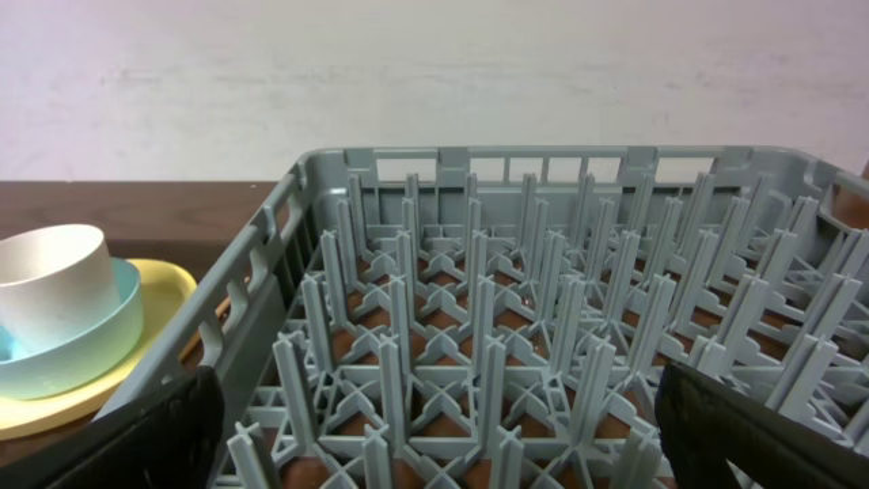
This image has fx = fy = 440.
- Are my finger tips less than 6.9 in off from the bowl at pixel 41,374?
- Nope.
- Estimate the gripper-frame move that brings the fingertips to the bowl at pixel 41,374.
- 9.8 in left; 4.8 in down; 5.7 in forward.
